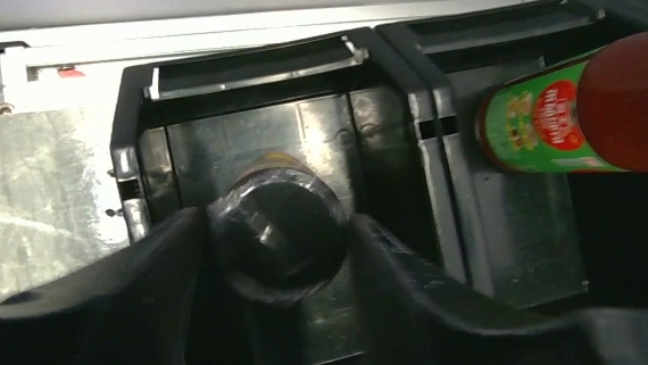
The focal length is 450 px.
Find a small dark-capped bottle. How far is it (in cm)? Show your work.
Position in the image: (280, 222)
Edges: (228, 282), (328, 188)
Size in pixels = √((328 − 228)² + (282 − 188)²) = 137 px
Real size ≈ 4.3 cm
Distance from the camera = focal length × real size ÷ size in pixels = 450 × 4.3 ÷ 137 = 14.1 cm
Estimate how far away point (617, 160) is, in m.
0.167
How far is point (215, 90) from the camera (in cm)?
19.4
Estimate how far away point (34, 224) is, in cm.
22.5
